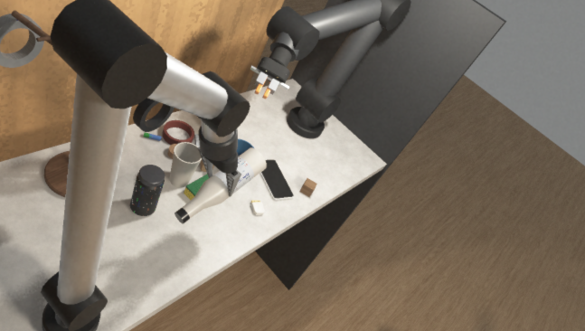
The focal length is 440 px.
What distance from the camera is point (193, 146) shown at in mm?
1153

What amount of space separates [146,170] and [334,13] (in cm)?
68.8

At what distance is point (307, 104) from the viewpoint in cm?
149.0

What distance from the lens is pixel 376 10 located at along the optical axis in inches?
51.42

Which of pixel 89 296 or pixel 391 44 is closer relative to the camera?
pixel 89 296

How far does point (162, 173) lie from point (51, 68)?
481 millimetres

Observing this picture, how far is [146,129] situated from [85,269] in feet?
1.371

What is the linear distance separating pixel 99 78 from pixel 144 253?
688 mm

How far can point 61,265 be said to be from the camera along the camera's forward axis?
0.671 meters

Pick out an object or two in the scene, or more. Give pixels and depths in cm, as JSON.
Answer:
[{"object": "cup", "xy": [183, 168], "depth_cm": 111.4}, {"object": "phone", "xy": [276, 182], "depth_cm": 133.1}, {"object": "bottle", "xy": [219, 185], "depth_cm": 93.6}, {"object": "jar", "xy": [147, 190], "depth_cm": 99.7}]

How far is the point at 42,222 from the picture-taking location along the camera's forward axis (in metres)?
0.952

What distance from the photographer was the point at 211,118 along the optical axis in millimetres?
722

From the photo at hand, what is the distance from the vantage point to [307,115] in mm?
1523

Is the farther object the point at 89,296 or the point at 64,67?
the point at 64,67

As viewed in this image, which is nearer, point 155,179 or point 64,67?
point 155,179

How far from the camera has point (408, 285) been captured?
102.41 inches

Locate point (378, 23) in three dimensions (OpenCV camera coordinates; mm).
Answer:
(256, -428, 1345)

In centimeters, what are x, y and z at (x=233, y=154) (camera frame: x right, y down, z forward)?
(-11.4, -2.2, 84.4)
